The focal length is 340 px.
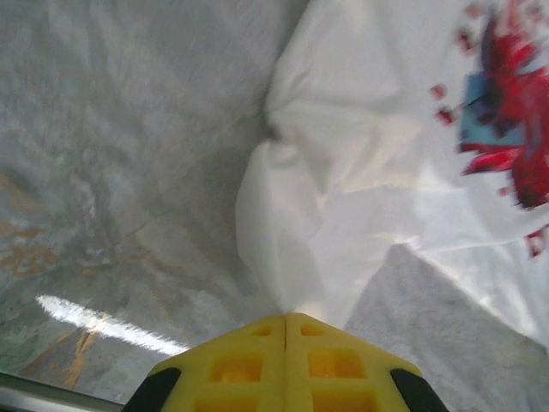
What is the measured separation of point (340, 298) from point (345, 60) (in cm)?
17.2

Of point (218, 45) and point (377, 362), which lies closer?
point (377, 362)

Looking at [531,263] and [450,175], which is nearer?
[450,175]

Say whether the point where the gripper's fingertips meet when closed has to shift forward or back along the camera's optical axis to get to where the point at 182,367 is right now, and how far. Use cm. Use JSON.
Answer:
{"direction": "back", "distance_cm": 2.8}

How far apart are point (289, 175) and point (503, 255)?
28.3cm

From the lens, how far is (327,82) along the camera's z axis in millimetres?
226

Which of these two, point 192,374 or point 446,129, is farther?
point 446,129

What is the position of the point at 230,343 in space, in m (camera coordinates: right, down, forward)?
(-0.011, 0.030, 0.074)

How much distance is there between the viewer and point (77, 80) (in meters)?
0.165

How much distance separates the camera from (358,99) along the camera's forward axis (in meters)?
0.239

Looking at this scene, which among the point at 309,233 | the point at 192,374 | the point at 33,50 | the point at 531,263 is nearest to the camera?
the point at 192,374

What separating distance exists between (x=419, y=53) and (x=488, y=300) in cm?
26.5

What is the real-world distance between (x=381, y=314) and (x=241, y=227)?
0.158 metres

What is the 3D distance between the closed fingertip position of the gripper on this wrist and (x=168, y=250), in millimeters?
121

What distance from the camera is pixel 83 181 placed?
0.560 feet

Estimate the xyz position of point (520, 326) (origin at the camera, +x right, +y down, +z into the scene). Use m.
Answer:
(0.287, 0.143, 0.395)

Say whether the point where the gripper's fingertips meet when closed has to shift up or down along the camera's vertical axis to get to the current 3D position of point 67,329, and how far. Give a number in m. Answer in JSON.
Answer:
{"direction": "down", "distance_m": 0.029}

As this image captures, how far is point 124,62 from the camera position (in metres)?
0.173

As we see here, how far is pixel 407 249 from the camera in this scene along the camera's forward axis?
0.943 ft

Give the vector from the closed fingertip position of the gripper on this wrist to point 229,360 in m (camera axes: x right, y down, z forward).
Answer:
(-0.012, -0.002, -0.021)

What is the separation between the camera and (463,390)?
0.355 m

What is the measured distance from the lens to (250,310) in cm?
22.4

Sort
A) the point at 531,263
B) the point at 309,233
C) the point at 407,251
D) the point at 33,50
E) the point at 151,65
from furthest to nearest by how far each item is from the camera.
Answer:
the point at 531,263 → the point at 407,251 → the point at 309,233 → the point at 151,65 → the point at 33,50

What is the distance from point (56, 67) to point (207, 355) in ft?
0.533

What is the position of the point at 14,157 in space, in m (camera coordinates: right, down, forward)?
(-0.125, -0.023, 0.157)

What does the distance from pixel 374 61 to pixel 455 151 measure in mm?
116

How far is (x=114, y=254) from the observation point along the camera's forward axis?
7.14 inches
